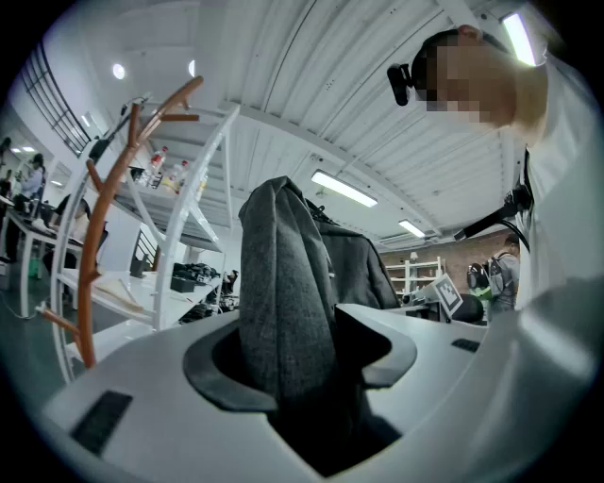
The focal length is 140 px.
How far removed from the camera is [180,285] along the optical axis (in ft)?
2.204

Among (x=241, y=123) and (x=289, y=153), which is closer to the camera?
(x=241, y=123)

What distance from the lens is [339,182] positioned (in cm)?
165.9

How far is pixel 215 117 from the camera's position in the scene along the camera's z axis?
1.585ft

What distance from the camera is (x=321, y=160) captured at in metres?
1.738

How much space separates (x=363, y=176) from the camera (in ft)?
5.563

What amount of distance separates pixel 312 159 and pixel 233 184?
65.15 inches

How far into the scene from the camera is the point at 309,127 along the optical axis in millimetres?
1320

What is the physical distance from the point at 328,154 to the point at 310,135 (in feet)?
0.968

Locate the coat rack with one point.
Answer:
(94,236)

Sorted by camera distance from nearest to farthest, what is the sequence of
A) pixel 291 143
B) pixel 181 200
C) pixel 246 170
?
pixel 181 200 → pixel 291 143 → pixel 246 170

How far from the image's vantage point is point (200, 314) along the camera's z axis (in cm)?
107.6

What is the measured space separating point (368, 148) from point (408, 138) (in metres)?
0.469

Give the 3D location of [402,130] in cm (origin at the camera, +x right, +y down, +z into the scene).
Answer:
(100.9, -110.1, 104.6)

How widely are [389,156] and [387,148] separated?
0.125 metres

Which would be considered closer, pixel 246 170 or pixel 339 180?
pixel 339 180

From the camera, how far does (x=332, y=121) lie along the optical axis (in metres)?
1.201

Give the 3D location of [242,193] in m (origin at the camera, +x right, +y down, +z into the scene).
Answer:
(-1.211, -0.929, 2.680)
